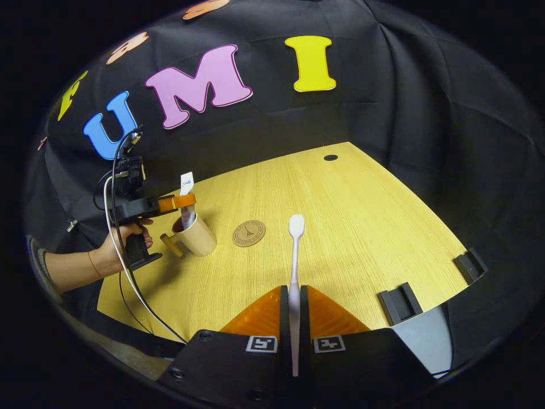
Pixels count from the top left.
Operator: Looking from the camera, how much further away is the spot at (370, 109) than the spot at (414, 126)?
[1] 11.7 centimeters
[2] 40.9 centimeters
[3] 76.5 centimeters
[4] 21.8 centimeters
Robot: 1
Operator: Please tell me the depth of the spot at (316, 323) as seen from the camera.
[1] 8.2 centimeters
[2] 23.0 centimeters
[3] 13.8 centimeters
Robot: 1
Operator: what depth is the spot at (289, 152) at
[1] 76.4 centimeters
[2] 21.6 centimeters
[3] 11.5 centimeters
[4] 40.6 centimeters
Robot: 1
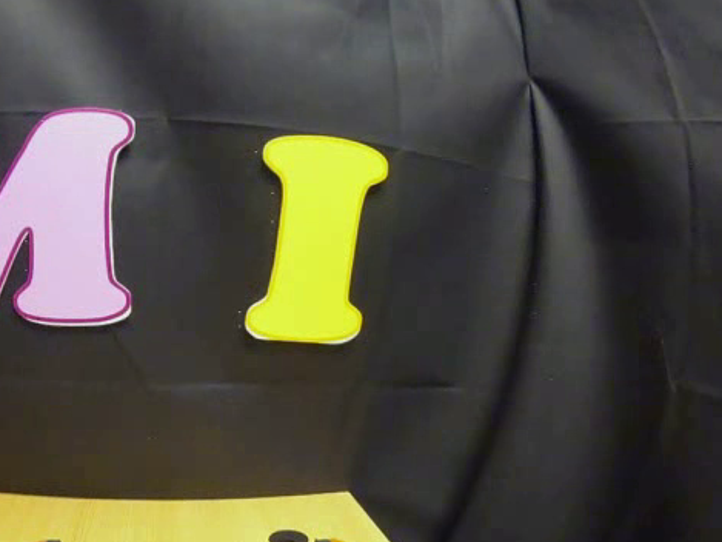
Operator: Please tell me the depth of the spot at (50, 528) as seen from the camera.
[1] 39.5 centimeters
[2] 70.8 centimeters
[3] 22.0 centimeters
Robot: 1
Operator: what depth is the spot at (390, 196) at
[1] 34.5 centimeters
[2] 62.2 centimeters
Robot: 2
